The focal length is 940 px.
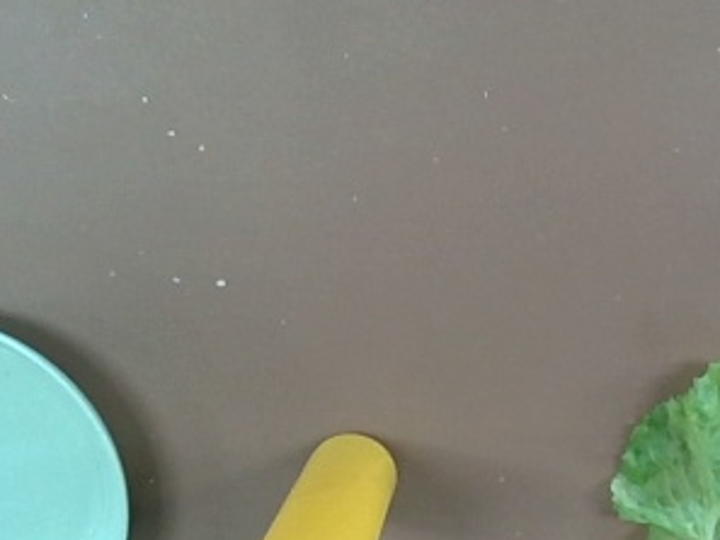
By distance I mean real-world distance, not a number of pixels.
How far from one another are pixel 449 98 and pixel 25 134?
20.9 cm

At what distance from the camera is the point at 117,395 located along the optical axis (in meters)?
0.52

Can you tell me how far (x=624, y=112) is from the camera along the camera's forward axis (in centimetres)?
44.2

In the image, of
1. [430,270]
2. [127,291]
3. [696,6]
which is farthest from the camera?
[127,291]

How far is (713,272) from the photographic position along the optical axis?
17.67 inches

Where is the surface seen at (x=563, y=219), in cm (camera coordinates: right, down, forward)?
(10.1, -2.5, 45.7)

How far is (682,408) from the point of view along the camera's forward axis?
0.46 meters

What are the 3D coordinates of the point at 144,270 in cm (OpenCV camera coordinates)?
(-10.6, 0.1, 50.1)

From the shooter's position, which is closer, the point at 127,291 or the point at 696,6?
the point at 696,6

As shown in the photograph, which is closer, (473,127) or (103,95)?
(473,127)

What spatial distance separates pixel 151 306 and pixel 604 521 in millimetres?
262

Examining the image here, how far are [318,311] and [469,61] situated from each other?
14.6cm

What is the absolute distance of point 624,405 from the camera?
471 mm

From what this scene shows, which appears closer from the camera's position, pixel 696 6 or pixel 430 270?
pixel 696 6

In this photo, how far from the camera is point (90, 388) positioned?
0.52 m

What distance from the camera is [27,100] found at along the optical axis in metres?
0.49

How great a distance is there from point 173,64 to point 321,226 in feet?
0.34

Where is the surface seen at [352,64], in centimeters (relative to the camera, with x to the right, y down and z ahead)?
(-0.2, -9.8, 46.2)

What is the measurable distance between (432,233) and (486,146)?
0.166ft

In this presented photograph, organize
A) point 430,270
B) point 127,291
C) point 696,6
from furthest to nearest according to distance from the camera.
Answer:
point 127,291, point 430,270, point 696,6

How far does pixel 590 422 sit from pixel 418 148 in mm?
166

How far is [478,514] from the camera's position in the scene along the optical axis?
49.6cm

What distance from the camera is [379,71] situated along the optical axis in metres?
0.46
